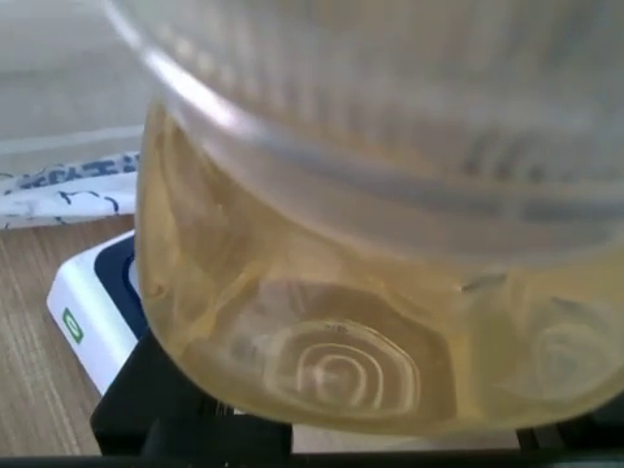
the spot at (43,329) z-depth: 23.5 cm.
the spot at (122,167) z-depth: 29.7 cm.
the spot at (43,307) z-depth: 24.0 cm.
the spot at (55,284) z-depth: 21.6 cm.
the spot at (43,70) z-depth: 29.8 cm.
